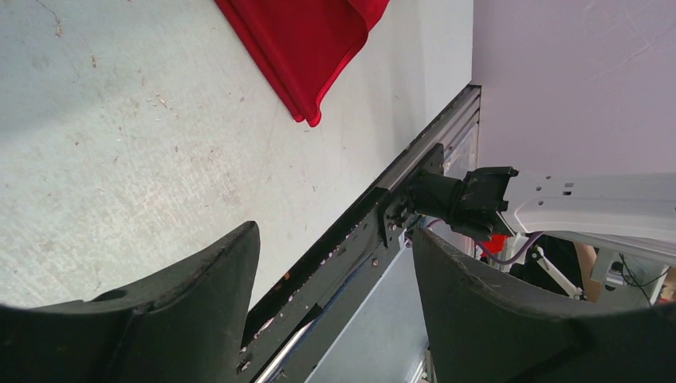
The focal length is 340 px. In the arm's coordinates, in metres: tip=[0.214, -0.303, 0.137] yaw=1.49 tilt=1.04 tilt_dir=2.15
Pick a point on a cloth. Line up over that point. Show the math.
Cloth: pixel (304, 36)
Where the gripper would land: (177, 182)
Error right in the picture ≈ 0.116 m
Error up in the picture ≈ 0.097 m
Picture right, in the arm's axes = (cos(yaw), sin(yaw)) = (cos(1.49), sin(1.49)) = (0.081, 0.997)
Picture up, in the arm's axes = (-sin(yaw), cos(yaw)) = (-0.997, 0.081)
Move = error right × picture right + error up × picture up = 0.116 × (0.081, 0.997) + 0.097 × (-0.997, 0.081) = (-0.087, 0.124) m
Goal = tip + move = (0.214, -0.303) + (-0.087, 0.124) = (0.127, -0.179) m
Length of the move = √((-0.087)² + 0.124²) = 0.151 m
Lined up already (within 0.02 m)? 0.151 ≥ 0.02, so no
